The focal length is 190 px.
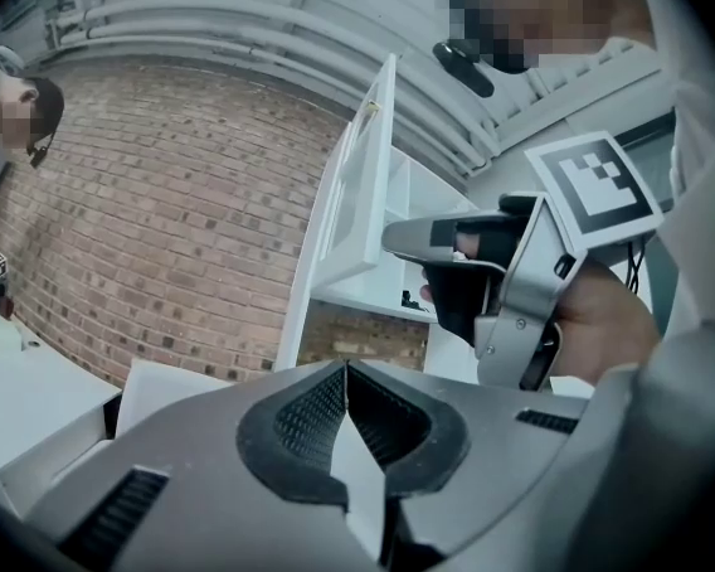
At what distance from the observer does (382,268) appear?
1.826ft

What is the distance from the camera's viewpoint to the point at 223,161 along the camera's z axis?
60.5cm

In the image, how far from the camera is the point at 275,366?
67.4 centimetres

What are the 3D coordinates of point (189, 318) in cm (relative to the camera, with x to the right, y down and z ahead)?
(-59.4, 12.9, 53.5)

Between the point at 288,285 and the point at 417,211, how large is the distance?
81.0 centimetres

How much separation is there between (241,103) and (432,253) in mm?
1252

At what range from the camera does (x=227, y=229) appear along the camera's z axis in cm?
61.8

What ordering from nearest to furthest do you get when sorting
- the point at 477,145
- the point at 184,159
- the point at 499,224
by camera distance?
1. the point at 499,224
2. the point at 184,159
3. the point at 477,145

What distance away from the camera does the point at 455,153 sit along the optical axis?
122.9cm

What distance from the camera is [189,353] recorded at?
52.5 cm

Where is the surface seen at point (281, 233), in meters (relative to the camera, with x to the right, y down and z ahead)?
(-0.313, -0.213, 0.724)

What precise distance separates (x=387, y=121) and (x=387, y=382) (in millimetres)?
332

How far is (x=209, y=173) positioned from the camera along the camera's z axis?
1.894 ft

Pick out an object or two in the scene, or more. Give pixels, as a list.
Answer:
- door (353, 202)

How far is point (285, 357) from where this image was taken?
0.477 m

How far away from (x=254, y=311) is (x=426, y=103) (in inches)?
61.51

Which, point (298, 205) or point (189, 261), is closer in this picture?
point (189, 261)
